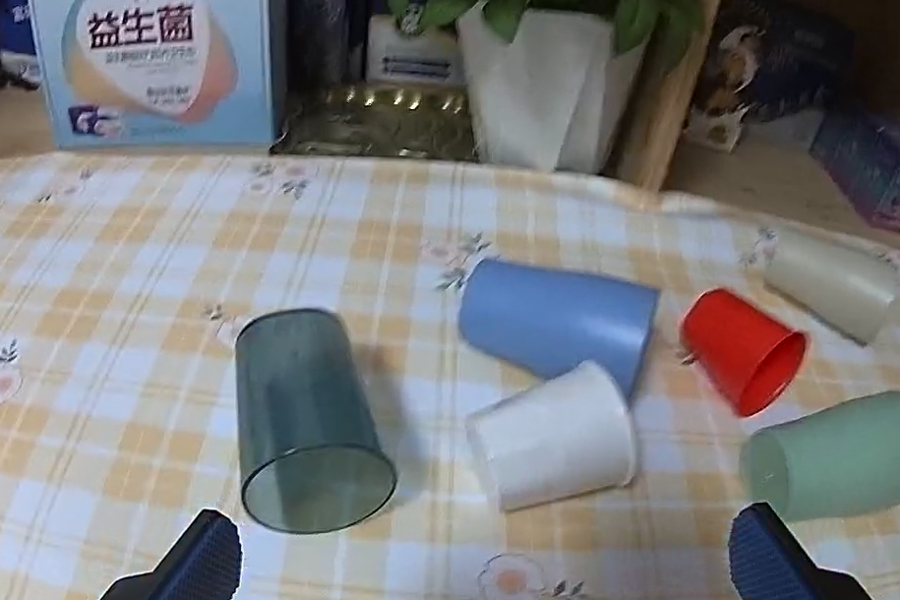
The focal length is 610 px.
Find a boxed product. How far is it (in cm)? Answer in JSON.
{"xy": [159, 27], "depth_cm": 46.8}
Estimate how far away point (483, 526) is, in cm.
29.0
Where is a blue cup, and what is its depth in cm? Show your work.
Position in the image: (536, 320)
Opposite edges: (463, 299), (646, 345)
Size in pixels = √((646 − 463)² + (345 − 299)²) = 189 px
Actual size ≈ 10.4 cm
Depth = focal length × actual size ÷ size in pixels = 610 × 10.4 ÷ 189 = 33.6 cm
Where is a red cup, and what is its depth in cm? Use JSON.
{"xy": [750, 355], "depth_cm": 33.4}
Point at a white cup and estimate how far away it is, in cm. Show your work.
Position in the image: (559, 440)
Opposite edges: (473, 453), (630, 418)
Size in pixels = √((630 − 473)² + (453 − 418)²) = 161 px
Actual size ≈ 7.5 cm
Depth = focal length × actual size ÷ size in pixels = 610 × 7.5 ÷ 161 = 28.4 cm
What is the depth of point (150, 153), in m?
0.553
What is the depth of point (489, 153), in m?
0.545
